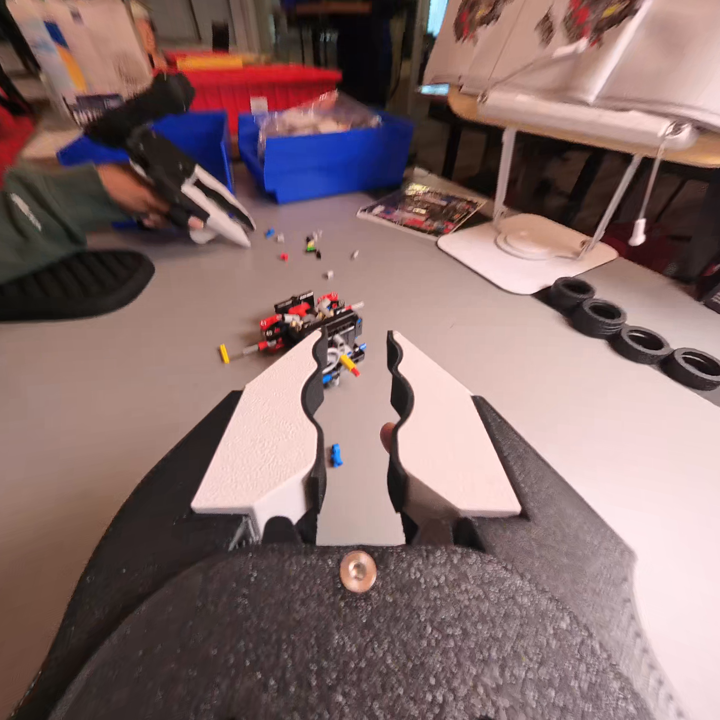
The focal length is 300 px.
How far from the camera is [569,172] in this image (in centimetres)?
209.7

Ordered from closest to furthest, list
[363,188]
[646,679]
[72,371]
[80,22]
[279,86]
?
[646,679]
[72,371]
[363,188]
[279,86]
[80,22]

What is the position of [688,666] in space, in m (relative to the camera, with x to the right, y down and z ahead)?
(0.165, 0.154, 0.152)

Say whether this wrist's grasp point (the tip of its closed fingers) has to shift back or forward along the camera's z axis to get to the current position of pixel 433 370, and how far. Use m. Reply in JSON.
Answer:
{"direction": "back", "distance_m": 0.049}

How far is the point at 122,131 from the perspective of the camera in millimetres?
331

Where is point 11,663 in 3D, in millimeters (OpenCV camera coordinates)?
(-173, 151, 150)

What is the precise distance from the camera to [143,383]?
0.887 feet

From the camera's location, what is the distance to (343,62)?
3.063 m

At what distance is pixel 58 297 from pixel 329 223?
364 mm

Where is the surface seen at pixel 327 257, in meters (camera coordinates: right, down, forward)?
(-0.046, -0.146, 0.428)

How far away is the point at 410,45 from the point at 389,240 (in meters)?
6.078

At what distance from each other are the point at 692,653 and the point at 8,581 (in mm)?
373

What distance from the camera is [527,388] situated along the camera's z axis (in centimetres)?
27.1

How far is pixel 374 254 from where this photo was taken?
0.434 metres

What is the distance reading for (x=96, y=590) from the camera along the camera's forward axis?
0.051 m

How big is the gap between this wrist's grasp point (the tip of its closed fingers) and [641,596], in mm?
218

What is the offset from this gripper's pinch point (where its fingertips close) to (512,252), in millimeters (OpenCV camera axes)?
(215, -137, 273)

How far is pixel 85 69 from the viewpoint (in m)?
0.858

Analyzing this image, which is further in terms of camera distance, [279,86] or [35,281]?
[279,86]

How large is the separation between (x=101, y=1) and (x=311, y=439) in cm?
137.4

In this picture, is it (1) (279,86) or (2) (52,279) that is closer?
(2) (52,279)

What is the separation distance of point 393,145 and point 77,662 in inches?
27.09

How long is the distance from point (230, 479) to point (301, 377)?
0.040 m

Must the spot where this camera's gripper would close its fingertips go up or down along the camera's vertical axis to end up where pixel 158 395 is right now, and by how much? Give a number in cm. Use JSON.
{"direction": "down", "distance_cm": 4.5}

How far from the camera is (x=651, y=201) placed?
1888 millimetres

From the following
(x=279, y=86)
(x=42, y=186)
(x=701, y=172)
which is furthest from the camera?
(x=701, y=172)

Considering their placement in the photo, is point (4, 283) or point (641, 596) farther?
point (4, 283)
